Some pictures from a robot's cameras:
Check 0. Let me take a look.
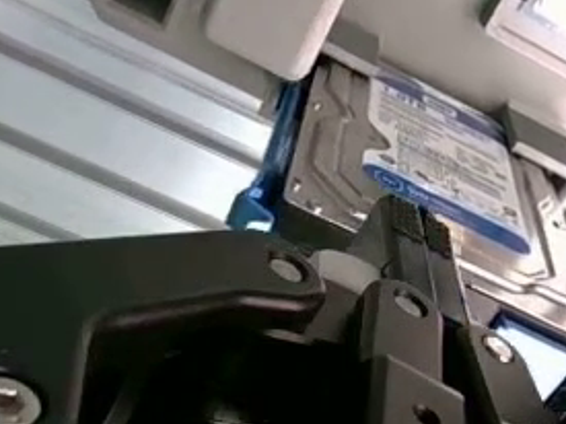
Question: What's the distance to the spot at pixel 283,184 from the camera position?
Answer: 22.6 cm.

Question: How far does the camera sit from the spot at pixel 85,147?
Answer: 38.5 cm.

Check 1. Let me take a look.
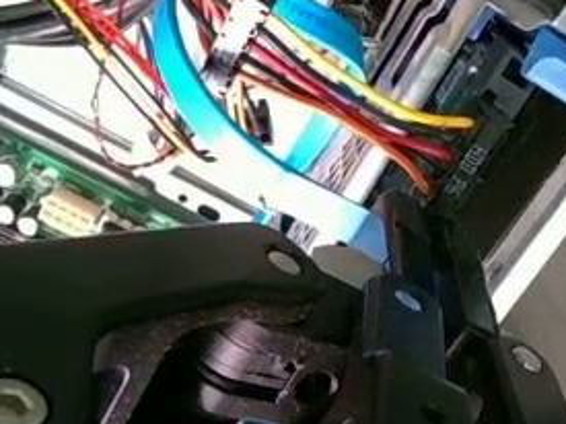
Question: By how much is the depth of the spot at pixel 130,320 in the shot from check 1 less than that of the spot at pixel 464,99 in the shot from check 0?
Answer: 25.7 cm.

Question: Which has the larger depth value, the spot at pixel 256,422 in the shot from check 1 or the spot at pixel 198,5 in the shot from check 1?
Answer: The spot at pixel 198,5 in the shot from check 1.

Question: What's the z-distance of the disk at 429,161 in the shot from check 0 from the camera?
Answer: 26.9 cm.

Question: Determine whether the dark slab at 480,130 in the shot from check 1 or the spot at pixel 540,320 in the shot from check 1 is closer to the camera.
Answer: The dark slab at 480,130 in the shot from check 1.

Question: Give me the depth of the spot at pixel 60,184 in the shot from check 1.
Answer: 31.5 cm.

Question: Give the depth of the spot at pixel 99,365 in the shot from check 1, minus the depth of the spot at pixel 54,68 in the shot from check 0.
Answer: -28.4 cm.

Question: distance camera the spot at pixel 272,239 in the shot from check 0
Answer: 12.0 cm.

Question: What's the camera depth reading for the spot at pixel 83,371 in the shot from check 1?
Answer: 7.8 cm.

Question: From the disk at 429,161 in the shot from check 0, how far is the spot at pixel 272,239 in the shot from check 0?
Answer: 15.9 cm.

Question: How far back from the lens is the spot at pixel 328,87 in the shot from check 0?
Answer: 28.5 cm.

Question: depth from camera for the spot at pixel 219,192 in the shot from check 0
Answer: 38.8 cm.

